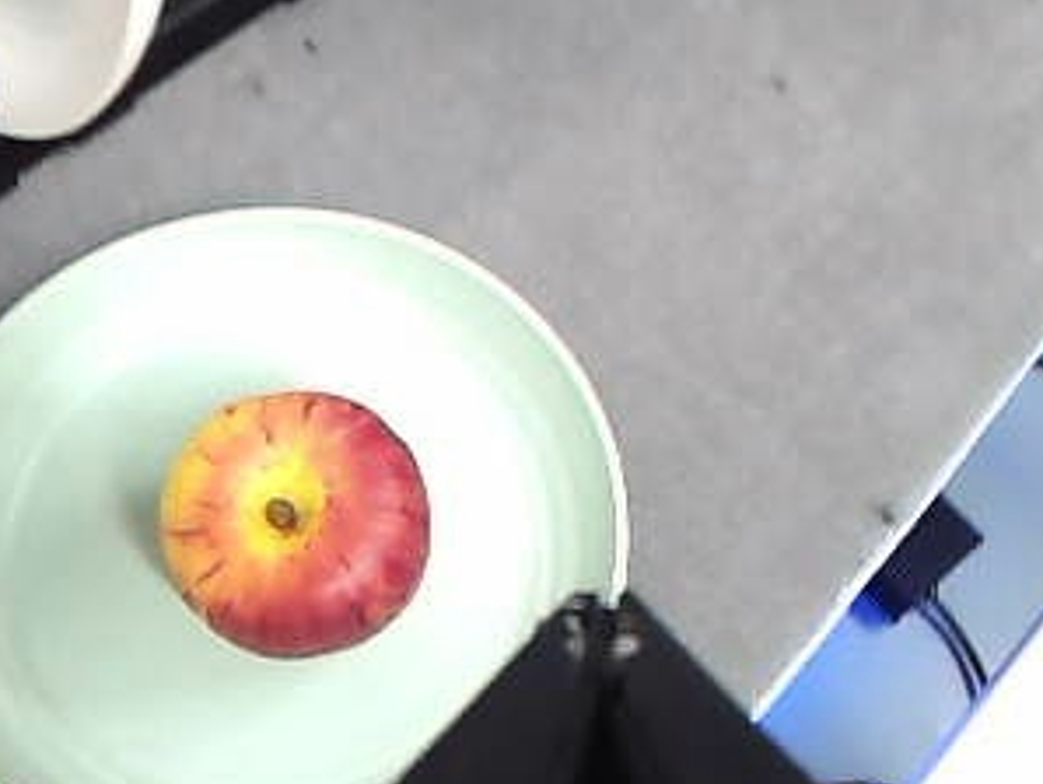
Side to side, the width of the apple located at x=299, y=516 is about 7cm.
